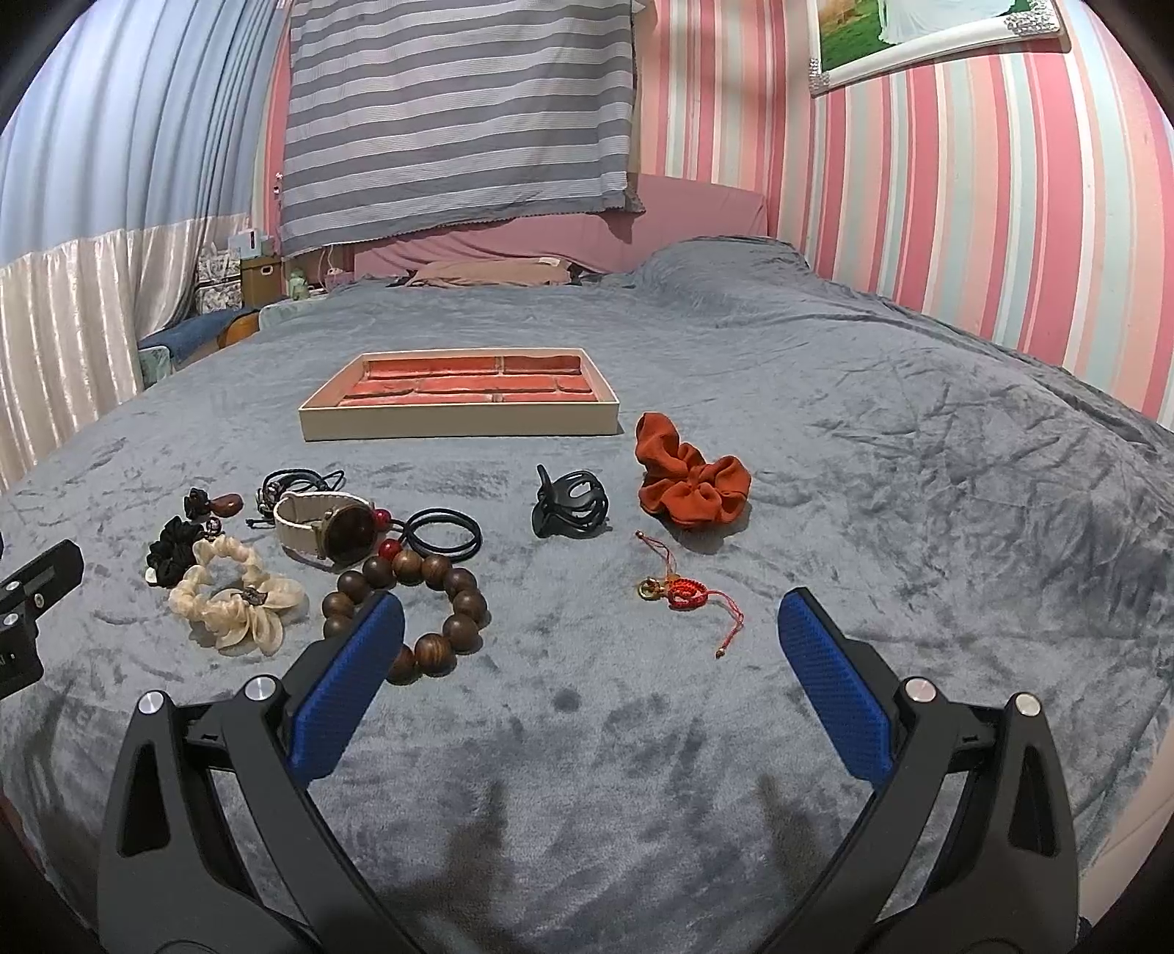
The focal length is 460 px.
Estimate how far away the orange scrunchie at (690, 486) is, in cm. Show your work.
Real size ≈ 9.1 cm
Edge pixels: (634, 451), (742, 515)
Size in the image = √((742 − 634)² + (515 − 451)²) = 126 px
Distance = focal length × real size / size in the image = 460 × 9.1 / 126 = 33.2 cm
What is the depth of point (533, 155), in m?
1.65
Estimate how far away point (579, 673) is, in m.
0.21
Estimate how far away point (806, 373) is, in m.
0.56
